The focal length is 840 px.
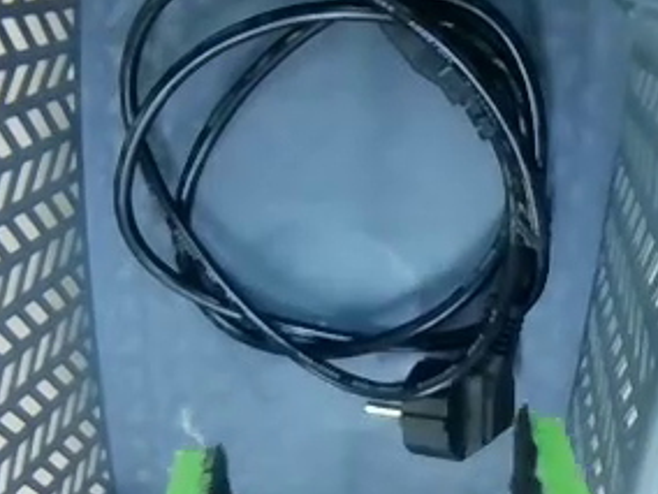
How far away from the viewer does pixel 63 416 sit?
342mm

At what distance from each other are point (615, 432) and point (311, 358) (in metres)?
0.123

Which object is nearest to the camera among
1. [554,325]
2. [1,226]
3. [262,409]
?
[1,226]

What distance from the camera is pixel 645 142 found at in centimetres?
22.2

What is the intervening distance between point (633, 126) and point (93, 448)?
270 mm

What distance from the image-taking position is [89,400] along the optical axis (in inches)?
14.13

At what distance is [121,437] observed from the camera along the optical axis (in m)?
0.378

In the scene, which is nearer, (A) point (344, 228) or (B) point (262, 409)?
(A) point (344, 228)

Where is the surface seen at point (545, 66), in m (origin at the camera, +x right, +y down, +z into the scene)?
(0.072, -0.061, 0.270)

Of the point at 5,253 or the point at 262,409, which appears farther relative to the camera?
the point at 262,409

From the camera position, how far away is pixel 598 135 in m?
0.274

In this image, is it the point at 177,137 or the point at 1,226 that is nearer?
the point at 1,226

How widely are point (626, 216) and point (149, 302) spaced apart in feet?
0.643

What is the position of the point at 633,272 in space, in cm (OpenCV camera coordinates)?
(8.4, 0.7, 22.1)

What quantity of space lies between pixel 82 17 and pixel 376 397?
0.591 feet

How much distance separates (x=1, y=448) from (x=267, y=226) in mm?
134

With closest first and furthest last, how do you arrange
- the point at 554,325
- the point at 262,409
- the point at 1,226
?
the point at 1,226, the point at 554,325, the point at 262,409

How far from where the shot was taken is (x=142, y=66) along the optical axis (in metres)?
0.304

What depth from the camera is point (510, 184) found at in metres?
0.278

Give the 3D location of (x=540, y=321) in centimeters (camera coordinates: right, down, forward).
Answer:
(7.9, 2.7, 30.5)

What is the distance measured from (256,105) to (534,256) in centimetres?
11.2

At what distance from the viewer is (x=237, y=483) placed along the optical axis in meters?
0.371

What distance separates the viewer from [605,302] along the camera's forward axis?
26.6 cm
